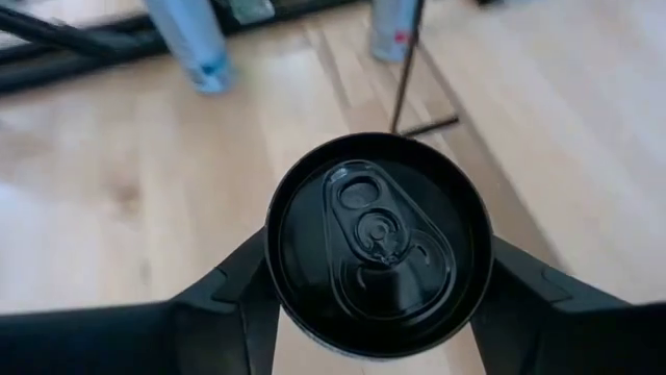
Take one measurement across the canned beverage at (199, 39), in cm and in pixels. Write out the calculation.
Physical span ≈ 5.8 cm
Edge pixels: (171, 51), (220, 31)
Apparent span = √((220 - 171)² + (51 - 31)²) = 53 px
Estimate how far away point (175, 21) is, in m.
0.336
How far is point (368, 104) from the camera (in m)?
0.407
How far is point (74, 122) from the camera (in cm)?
41.6
